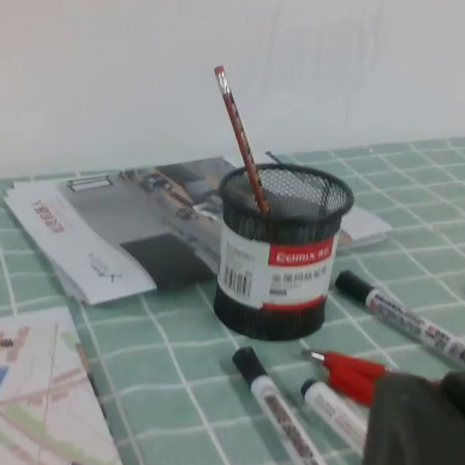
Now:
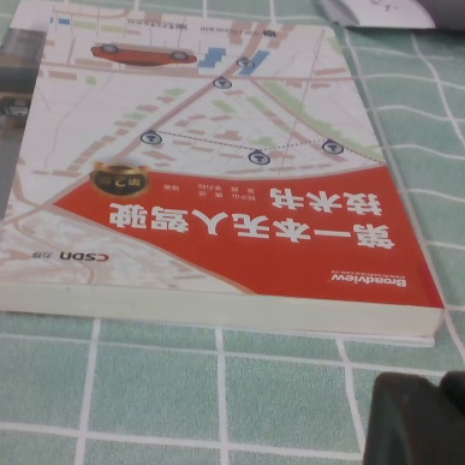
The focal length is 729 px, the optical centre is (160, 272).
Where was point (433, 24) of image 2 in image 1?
[154, 285]
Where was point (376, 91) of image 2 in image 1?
[116, 372]
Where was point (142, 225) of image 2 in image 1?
out of view
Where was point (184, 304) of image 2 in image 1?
out of view
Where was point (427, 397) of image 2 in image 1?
on the gripper
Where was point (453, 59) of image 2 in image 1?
[178, 313]
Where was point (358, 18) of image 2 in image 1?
[88, 297]
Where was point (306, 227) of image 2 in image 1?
out of view
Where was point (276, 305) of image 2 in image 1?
out of view
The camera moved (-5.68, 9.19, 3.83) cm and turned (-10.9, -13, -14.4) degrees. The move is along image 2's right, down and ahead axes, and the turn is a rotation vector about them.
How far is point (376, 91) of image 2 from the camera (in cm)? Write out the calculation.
Match in image 1: (116, 372)
Lens distortion: small
Without the rotation = (116, 372) rotated by (10.9, 13, 14.4) degrees = (275, 241)
Shift in y = 241 − 91 = 150 px
Pixels from centre = 241 − 272 = -31 px
Depth = (focal length × move down − pixels from centre × move ahead) ÷ shift = (729 × 9.19 − (-31) × 3.83) ÷ 150 = (6699.51 − (-118.73)) ÷ 150 = 6818.24 ÷ 150 = 45.5 cm
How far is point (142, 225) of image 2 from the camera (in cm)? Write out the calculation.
Match in image 1: out of view, so can't triangulate
Depth by eye ≈ 30.9 cm
